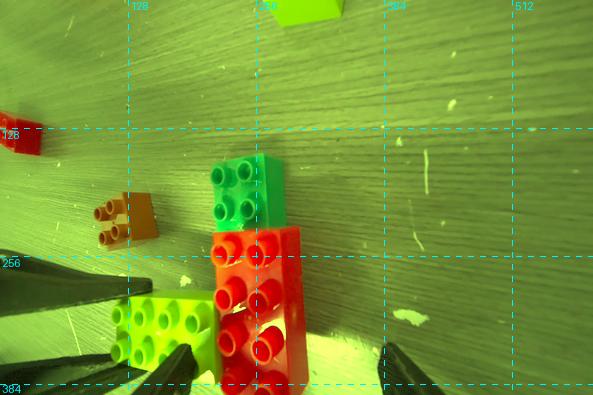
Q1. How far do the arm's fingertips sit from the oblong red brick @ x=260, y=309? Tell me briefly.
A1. It's 2.2 centimeters.

